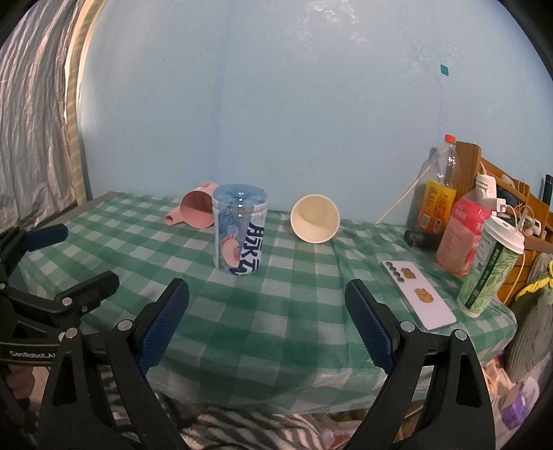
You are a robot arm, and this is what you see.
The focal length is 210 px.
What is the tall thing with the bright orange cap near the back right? It is a plastic drink bottle with a yellow-orange label.
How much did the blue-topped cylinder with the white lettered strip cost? I can't tell what it cost from the photo.
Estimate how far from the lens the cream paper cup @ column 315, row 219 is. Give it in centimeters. 38.6 cm
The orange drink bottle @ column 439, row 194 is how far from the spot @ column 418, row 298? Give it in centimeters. 26.9 cm
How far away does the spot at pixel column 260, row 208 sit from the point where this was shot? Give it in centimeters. 24.7 cm
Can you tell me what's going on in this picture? Black gripper fingers with blue tips frame a table draped in a green checked cloth, which holds a blue-topped cylinder, some pink and beige cups, drink bottles and a flat white item, with a pale blue wall behind.
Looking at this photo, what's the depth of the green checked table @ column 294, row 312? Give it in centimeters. 22.4 cm
